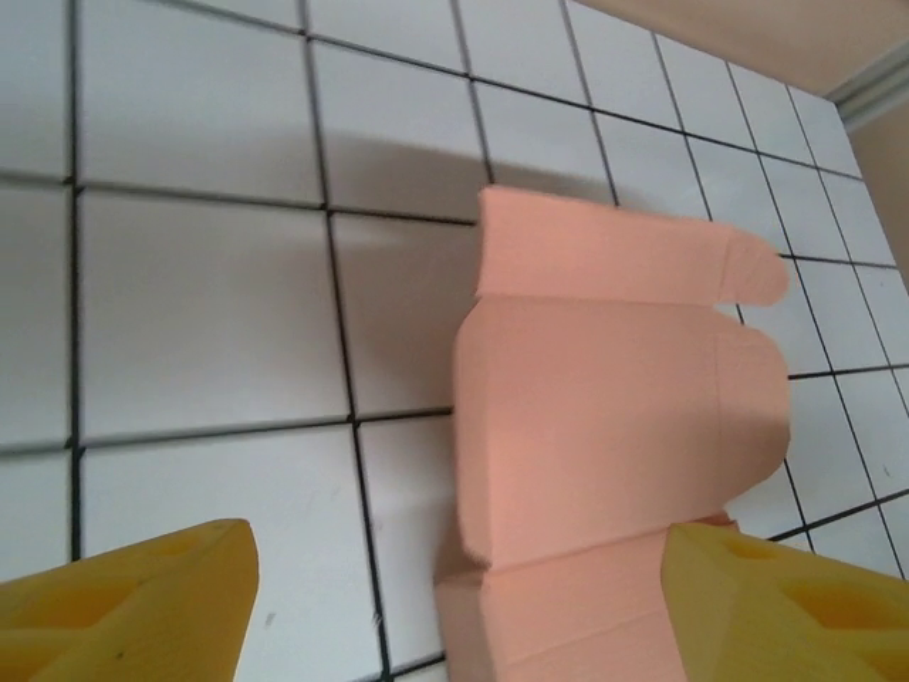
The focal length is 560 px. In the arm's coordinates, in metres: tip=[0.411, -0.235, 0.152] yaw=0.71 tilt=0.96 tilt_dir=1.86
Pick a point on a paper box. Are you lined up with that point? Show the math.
Paper box: pixel (619, 408)
Spot straight below the gripper: (268, 559)
Offset right in the picture: about 0.130 m
Offset up in the picture: about 0.062 m
Picture right, in the arm's axes = (cos(yaw), sin(yaw)) = (cos(0.71), sin(0.71)) = (0.758, 0.652)
Picture up, in the arm's axes = (-sin(yaw), cos(yaw)) = (-0.652, 0.758)
Move = offset right * picture right + offset up * picture up = 0.130 * (0.758, 0.652) + 0.062 * (-0.652, 0.758) = (0.058, 0.132) m
Target = tip + move = (0.411, -0.235) + (0.058, 0.132) = (0.469, -0.103) m
Length of the move = sqrt(0.058^2 + 0.132^2) = 0.144 m
Lined up (within 0.02 m)? 0.144 >= 0.02, so no
